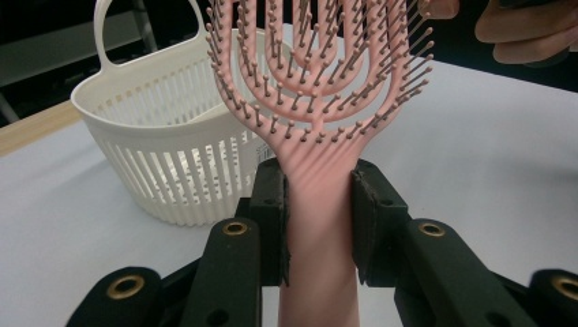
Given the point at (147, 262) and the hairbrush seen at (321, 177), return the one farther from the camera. The point at (147, 262) is the farther one.
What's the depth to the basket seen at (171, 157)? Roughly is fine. It's about 186 mm away.
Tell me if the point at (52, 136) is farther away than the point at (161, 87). yes
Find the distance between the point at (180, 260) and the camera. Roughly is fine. Approximately 213 mm.
